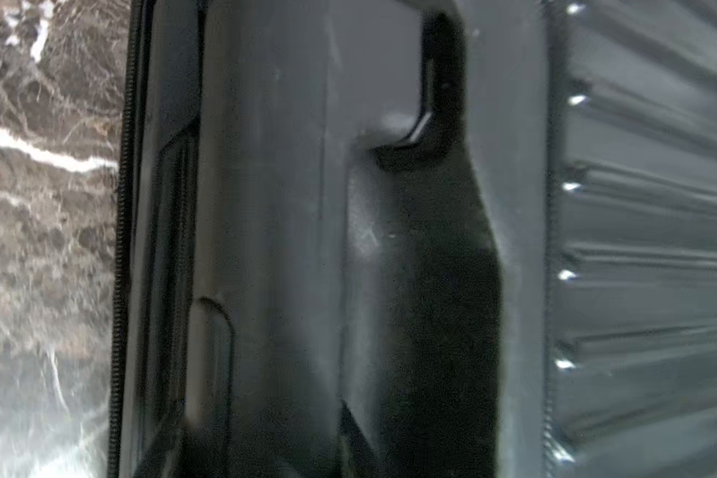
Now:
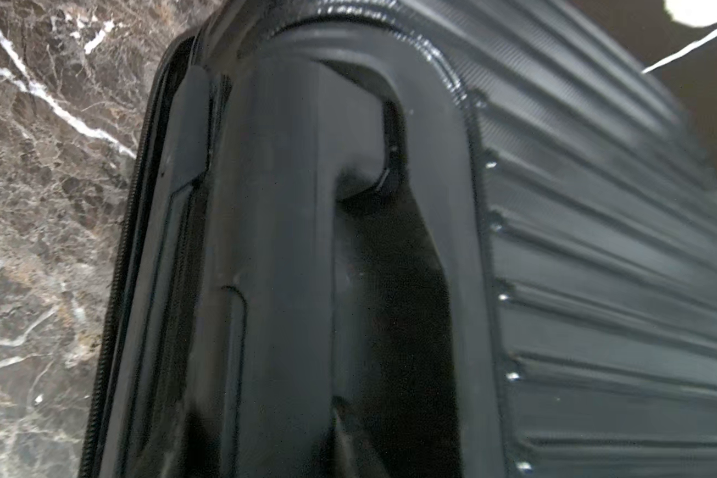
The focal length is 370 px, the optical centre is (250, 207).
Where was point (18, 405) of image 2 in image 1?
hidden
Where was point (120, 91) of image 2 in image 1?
[96, 97]
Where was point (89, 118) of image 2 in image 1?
[76, 149]
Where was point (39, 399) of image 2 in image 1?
hidden
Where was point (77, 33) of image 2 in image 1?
[13, 37]
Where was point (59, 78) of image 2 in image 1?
[20, 112]
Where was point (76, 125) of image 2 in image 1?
[64, 164]
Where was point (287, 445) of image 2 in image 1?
moved
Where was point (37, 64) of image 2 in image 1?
out of view
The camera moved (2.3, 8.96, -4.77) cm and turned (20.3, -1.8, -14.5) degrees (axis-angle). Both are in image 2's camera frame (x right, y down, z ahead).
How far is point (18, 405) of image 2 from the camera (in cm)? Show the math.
Match in image 1: hidden, so can't triangulate
Estimated depth ~ 22.9 cm
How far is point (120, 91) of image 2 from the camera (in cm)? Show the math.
Match in image 1: (96, 97)
Lens distortion: small, but non-square pixels can throw off triangulation
Estimated depth ~ 30.9 cm
